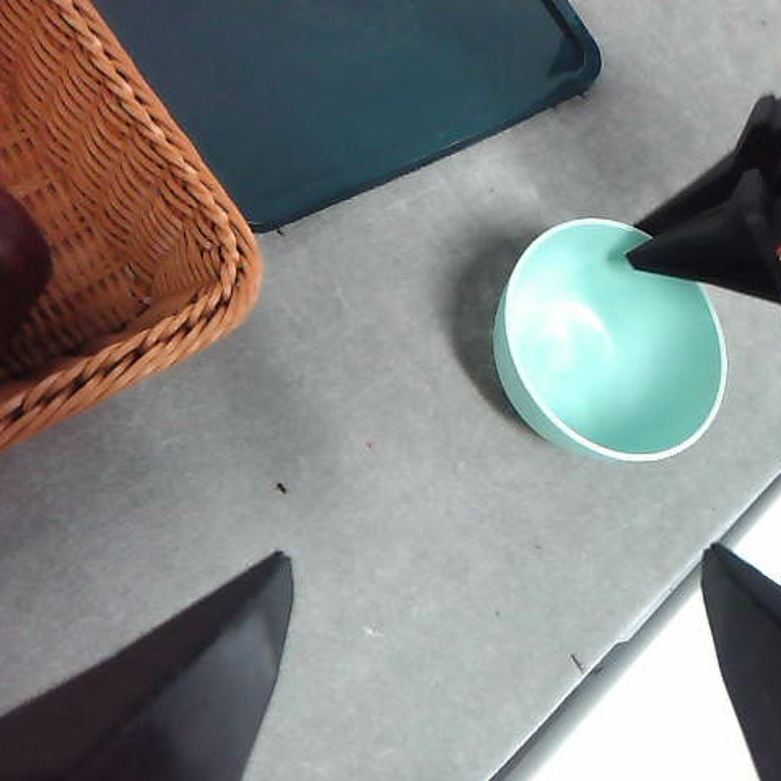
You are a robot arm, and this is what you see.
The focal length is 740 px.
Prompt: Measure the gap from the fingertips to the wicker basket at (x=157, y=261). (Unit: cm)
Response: 23.8

